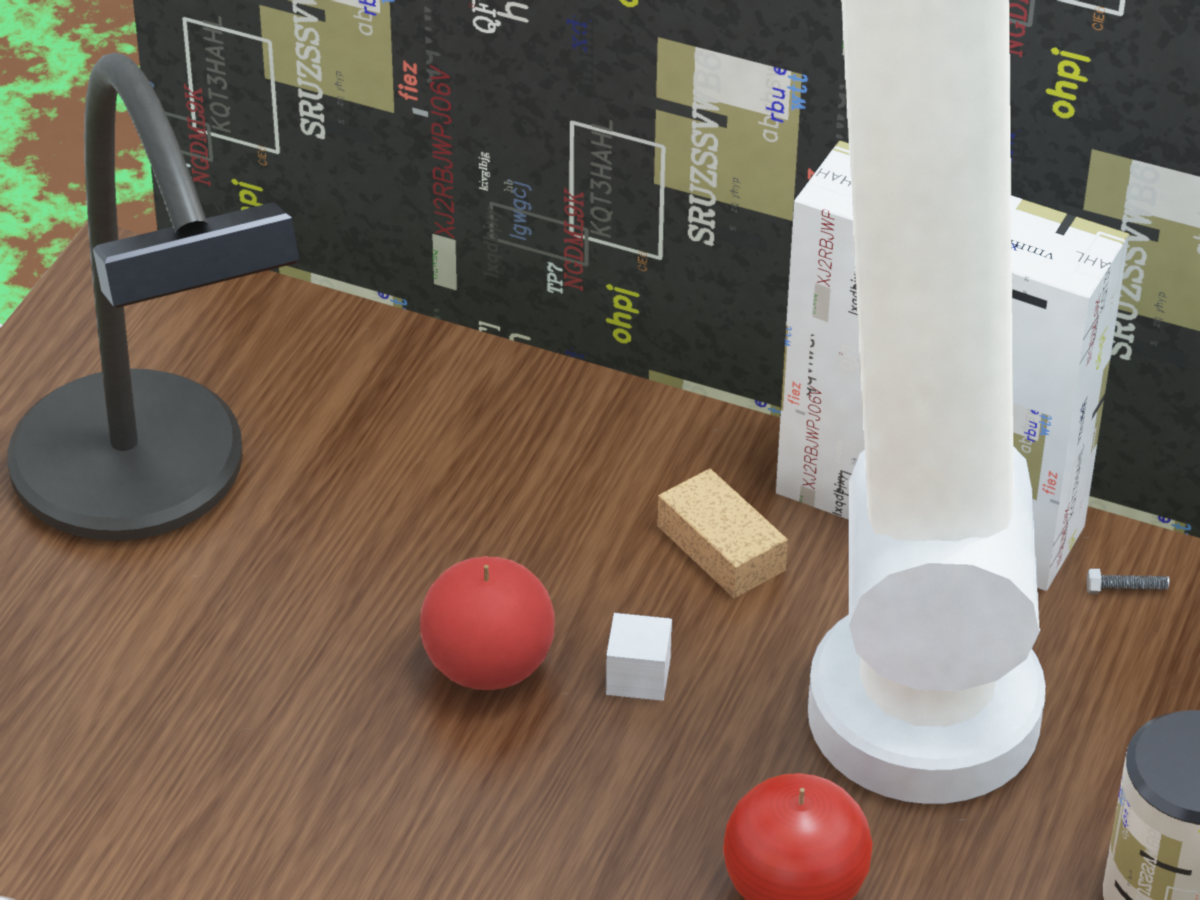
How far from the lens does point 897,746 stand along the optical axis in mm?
1759

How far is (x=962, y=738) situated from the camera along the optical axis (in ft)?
5.784

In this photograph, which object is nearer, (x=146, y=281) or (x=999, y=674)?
(x=146, y=281)

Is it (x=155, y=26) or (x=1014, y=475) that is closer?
(x=1014, y=475)

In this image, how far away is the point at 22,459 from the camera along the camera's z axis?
6.337ft

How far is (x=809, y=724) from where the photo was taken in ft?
5.939

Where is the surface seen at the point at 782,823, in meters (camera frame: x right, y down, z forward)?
(0.091, 0.185, 1.679)

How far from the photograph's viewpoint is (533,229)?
2.105 meters

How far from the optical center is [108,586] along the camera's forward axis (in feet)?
6.184

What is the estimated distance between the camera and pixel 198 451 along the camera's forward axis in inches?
76.29

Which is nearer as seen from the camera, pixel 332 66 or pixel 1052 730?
pixel 1052 730

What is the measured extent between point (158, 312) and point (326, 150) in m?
0.163

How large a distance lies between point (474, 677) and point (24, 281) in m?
1.572

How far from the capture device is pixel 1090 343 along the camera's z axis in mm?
1777

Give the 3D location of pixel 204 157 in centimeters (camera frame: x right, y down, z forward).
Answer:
(-25.5, -18.8, 217.9)

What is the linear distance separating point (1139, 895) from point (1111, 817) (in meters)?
0.091

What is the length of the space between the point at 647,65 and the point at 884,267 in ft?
1.491

